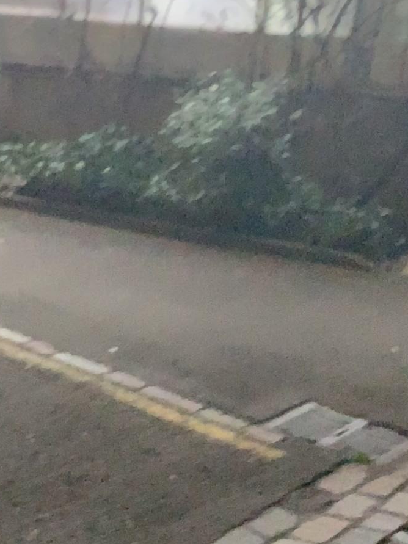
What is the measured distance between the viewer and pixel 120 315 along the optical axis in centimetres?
490

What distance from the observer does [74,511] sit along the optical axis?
3023 millimetres

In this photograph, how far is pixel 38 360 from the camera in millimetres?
4283

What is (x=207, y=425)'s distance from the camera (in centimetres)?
383

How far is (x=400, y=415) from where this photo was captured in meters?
4.21

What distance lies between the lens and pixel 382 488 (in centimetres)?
345

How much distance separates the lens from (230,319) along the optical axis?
195 inches

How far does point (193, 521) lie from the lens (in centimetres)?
307
